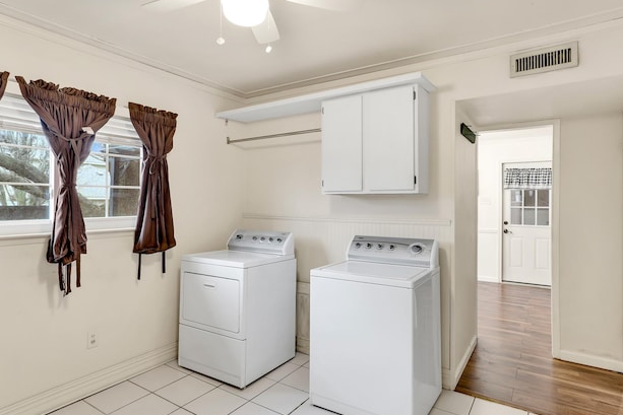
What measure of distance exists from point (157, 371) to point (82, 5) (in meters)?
2.48

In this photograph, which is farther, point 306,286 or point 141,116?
point 306,286

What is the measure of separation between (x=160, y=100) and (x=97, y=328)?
1.72 metres

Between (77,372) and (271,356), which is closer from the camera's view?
(77,372)

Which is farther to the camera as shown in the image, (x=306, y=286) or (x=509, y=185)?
(x=509, y=185)

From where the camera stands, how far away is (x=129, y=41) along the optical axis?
7.98 ft

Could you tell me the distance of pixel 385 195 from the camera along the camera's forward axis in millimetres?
2848

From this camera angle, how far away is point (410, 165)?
2.45 m

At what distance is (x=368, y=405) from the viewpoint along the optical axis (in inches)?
85.7

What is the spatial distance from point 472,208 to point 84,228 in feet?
9.94

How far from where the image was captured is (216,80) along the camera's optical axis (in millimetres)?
3180

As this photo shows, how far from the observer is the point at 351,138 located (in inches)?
105

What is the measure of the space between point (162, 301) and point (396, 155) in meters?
2.12

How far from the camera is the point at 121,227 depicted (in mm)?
2662

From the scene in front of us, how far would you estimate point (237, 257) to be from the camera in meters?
2.90

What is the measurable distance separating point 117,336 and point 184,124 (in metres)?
1.70

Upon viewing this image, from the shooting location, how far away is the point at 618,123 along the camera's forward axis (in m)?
2.88

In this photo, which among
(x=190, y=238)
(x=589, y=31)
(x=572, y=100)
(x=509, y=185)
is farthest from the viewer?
(x=509, y=185)

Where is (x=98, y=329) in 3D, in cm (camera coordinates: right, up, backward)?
(-146, -83, -252)

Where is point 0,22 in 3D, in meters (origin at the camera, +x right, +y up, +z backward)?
(-1.73, 1.03, -2.05)

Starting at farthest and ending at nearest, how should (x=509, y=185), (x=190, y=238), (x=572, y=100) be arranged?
(x=509, y=185) > (x=190, y=238) > (x=572, y=100)

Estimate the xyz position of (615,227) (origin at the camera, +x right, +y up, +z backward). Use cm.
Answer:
(238, -16, -291)

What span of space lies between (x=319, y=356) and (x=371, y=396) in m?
0.38
